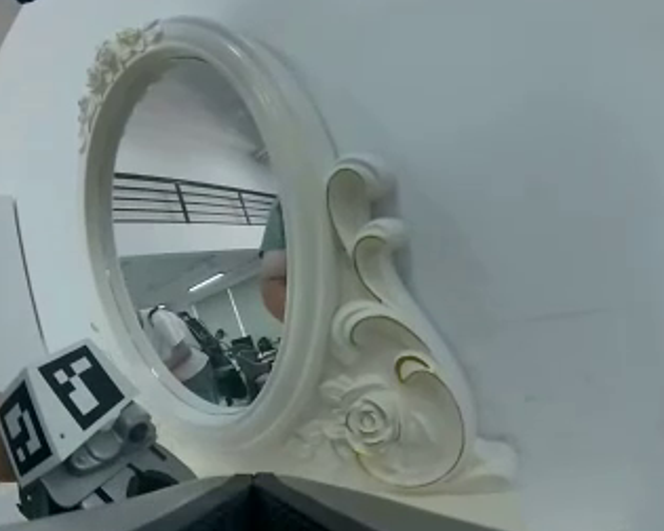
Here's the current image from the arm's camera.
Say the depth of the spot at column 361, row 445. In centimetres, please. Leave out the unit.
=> 28.6
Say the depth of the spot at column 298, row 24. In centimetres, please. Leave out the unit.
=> 33.0
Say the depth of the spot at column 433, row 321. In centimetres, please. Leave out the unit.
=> 30.3
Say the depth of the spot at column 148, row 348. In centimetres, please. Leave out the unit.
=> 51.9
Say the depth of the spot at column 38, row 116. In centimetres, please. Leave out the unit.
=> 71.8
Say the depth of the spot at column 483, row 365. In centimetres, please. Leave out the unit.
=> 28.6
